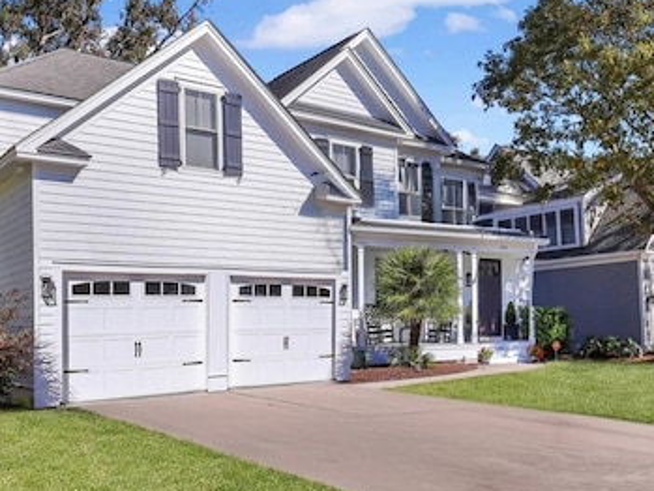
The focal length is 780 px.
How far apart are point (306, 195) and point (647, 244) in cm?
1434

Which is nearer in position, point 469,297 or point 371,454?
point 371,454

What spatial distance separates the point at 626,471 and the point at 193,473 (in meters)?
4.36

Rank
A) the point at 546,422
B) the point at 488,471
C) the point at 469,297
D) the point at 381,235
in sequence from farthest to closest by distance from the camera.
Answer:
the point at 469,297 → the point at 381,235 → the point at 546,422 → the point at 488,471

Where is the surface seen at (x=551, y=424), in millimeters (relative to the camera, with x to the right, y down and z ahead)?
(3212, 2549, 11305)

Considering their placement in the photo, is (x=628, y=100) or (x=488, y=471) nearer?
(x=488, y=471)

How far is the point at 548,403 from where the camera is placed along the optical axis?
1334cm

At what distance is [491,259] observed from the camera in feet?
80.2

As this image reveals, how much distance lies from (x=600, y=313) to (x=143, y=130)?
18.7m

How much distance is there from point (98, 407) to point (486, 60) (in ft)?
55.8

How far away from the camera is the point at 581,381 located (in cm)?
1615

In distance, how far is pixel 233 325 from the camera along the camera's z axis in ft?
50.9

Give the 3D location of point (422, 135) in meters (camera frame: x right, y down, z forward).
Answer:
(2.90, -3.33, 23.59)

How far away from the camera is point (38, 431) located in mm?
10330

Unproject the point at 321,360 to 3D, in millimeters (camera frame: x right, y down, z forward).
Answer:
(-121, 2459, 16896)

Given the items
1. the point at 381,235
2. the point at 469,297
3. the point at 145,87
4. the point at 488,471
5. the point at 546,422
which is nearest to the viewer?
the point at 488,471

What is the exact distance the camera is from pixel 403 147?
2301cm

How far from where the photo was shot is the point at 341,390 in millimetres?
15332

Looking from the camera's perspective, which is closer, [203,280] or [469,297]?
[203,280]

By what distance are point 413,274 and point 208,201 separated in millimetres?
5094

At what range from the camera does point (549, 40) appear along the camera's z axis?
881 inches

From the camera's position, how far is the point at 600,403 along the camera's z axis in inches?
515

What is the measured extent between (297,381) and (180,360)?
2797 mm
